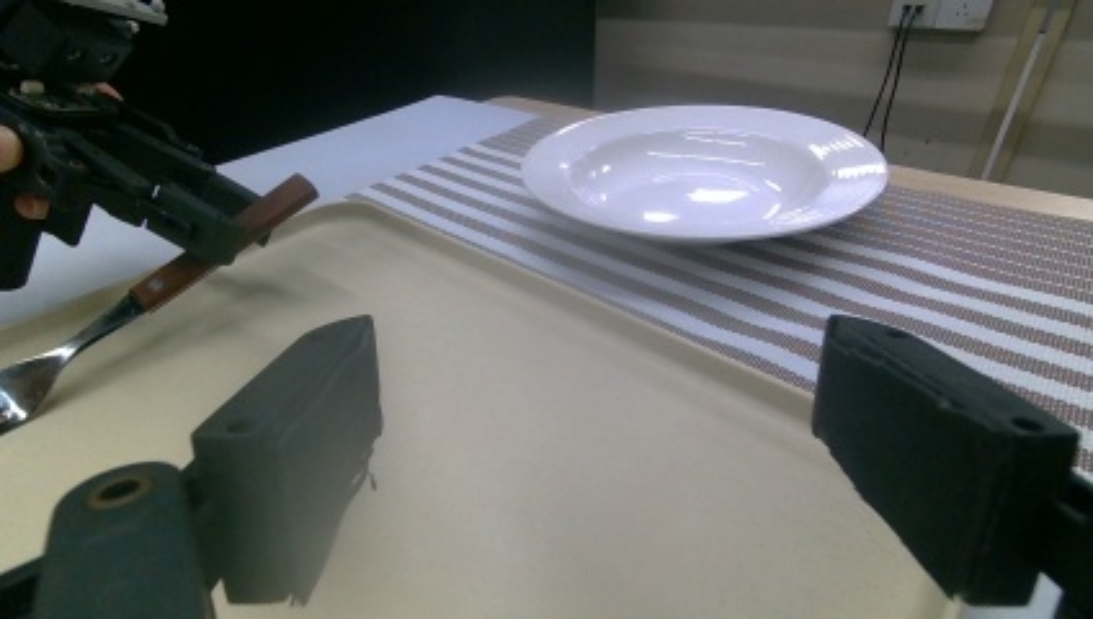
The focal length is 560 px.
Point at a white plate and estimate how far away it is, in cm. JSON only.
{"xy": [689, 174], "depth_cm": 38.6}
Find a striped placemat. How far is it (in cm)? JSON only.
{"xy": [957, 269], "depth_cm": 28.0}
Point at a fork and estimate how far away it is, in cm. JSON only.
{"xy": [29, 380], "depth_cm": 24.2}
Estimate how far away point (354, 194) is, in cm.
42.3
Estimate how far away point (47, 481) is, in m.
0.209
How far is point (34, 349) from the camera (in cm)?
27.7
